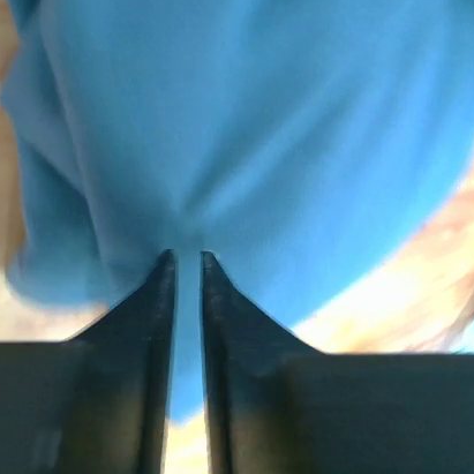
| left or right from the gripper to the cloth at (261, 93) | Right. |
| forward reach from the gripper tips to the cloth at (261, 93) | 3 centimeters. |
